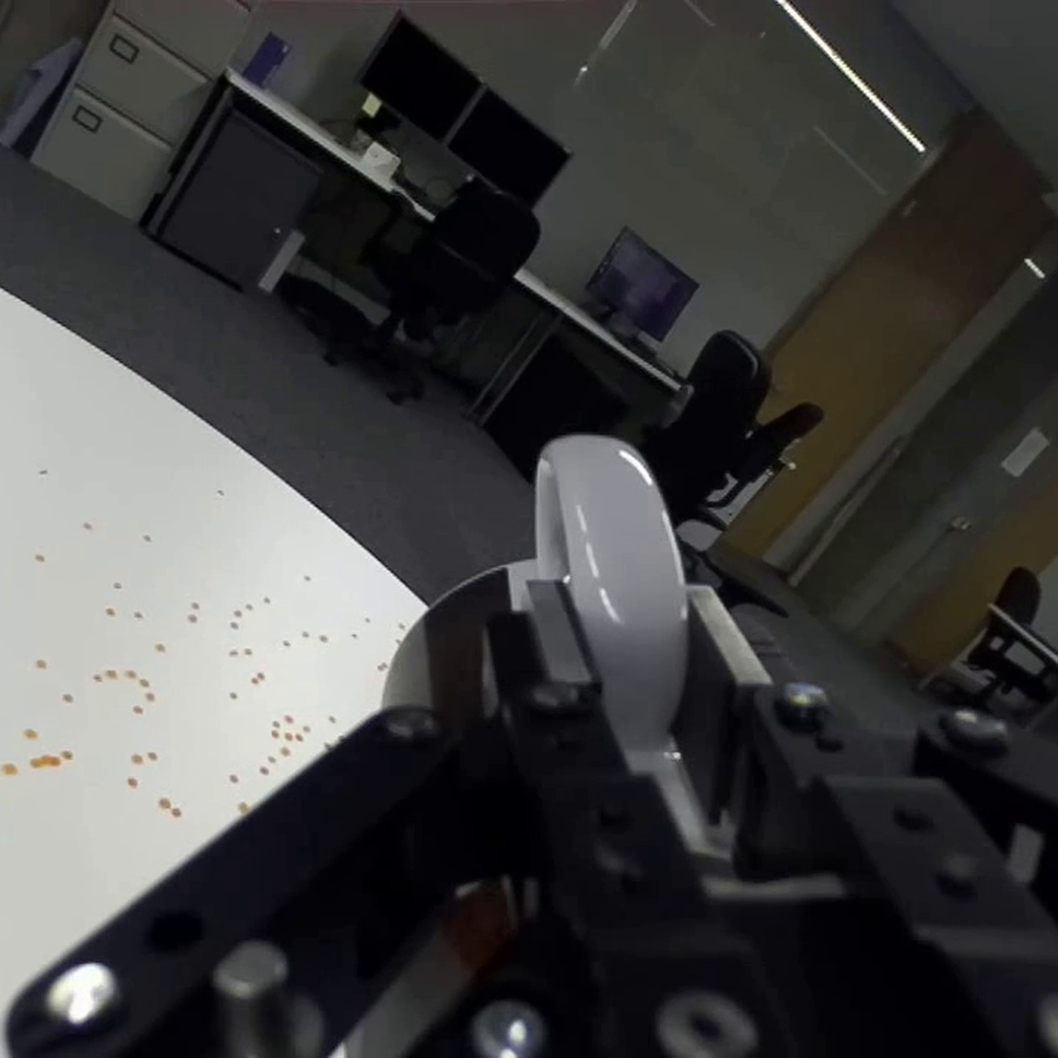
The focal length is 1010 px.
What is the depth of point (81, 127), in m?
3.893
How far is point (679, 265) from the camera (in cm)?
521.7
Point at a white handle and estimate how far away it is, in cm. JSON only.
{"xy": [616, 573], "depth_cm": 15.5}
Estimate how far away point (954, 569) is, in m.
5.985
